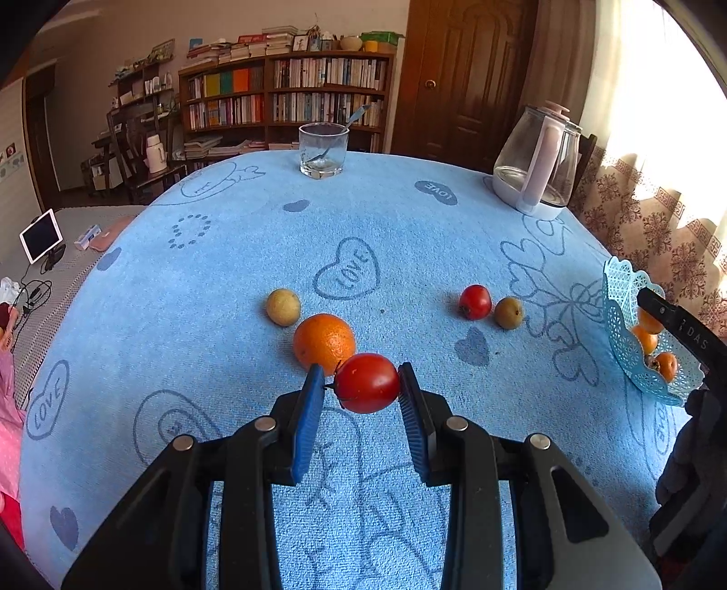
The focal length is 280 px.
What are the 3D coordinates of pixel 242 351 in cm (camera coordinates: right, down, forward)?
(-8.3, 3.6, 18.1)

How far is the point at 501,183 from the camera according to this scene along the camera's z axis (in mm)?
411

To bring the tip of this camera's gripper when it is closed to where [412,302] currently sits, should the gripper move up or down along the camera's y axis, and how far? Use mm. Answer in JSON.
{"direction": "up", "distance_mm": 32}

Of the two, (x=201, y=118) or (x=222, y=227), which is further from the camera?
(x=201, y=118)

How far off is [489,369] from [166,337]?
0.814 feet

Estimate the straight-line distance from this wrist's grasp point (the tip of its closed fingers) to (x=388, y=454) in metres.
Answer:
0.060

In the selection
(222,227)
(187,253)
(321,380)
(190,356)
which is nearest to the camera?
(321,380)

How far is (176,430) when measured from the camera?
13.2 cm

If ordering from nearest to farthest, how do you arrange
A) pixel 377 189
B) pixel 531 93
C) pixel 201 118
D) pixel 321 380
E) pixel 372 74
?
pixel 321 380, pixel 377 189, pixel 531 93, pixel 372 74, pixel 201 118

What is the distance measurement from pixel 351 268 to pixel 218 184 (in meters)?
0.263

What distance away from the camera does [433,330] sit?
0.704 feet

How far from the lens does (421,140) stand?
5.657ft

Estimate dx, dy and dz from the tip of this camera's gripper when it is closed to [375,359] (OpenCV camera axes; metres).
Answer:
(0.006, -0.010, -0.018)

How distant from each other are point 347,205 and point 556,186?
0.358 m

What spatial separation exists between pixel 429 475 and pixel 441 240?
271 mm

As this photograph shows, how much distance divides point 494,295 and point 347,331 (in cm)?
15.9

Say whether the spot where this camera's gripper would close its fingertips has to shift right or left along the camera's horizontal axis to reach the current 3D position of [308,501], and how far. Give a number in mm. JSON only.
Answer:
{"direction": "left", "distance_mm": 28}

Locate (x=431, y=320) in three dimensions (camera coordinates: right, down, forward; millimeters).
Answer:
(57, 17, 221)

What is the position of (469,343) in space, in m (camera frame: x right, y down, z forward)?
(0.086, 0.035, 0.208)

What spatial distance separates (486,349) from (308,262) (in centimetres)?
17.2

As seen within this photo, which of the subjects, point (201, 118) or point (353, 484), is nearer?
point (353, 484)

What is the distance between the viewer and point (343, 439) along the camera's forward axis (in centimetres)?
14.9

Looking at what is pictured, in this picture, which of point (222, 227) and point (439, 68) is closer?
point (222, 227)

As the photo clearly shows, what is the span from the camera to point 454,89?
141.9 centimetres

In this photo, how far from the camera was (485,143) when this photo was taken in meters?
1.633

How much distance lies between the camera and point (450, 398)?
0.174 meters

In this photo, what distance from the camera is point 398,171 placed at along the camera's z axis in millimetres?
435
